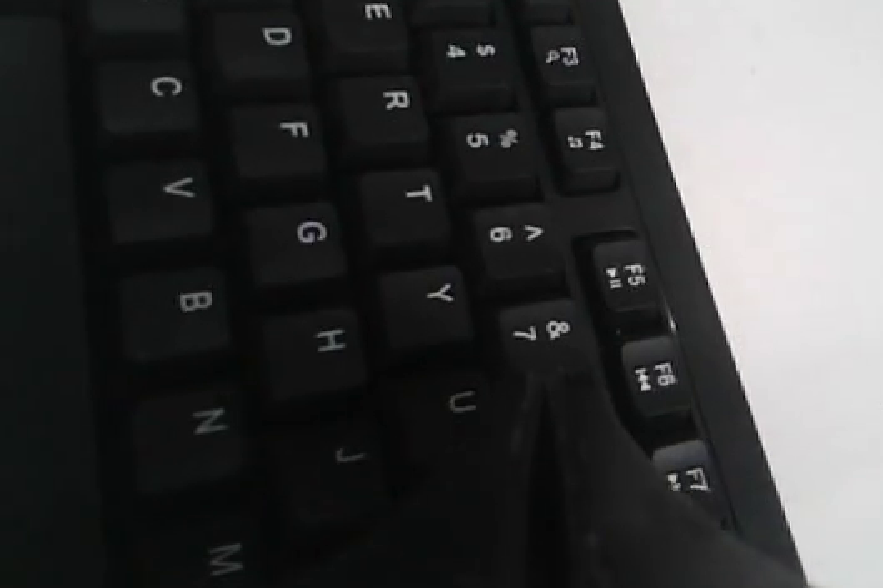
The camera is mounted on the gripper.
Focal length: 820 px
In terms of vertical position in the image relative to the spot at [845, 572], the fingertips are further up.
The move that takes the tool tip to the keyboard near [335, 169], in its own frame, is 4 cm to the left, 4 cm up and 4 cm forward.
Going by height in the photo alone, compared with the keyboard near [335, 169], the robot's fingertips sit lower.
